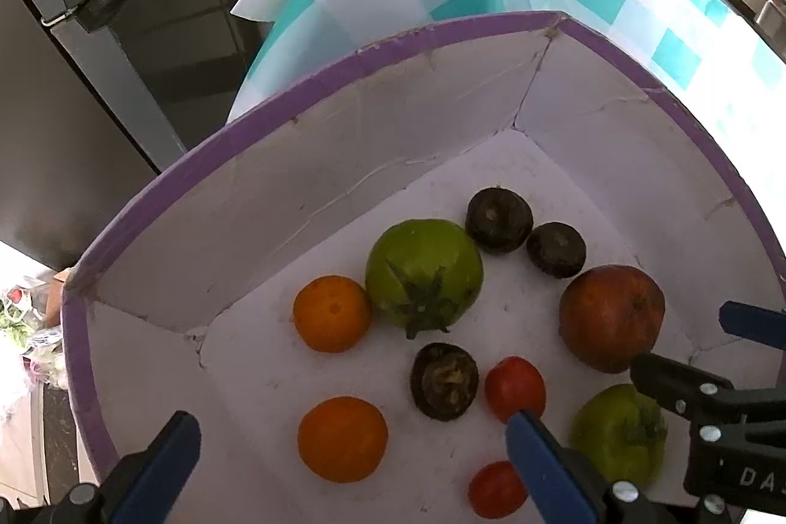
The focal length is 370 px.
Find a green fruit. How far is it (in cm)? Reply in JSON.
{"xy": [424, 273], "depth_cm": 17.1}
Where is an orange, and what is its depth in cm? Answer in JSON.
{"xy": [332, 312], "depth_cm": 19.8}
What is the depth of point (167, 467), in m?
0.085
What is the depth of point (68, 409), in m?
0.998
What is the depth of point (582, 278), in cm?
19.1
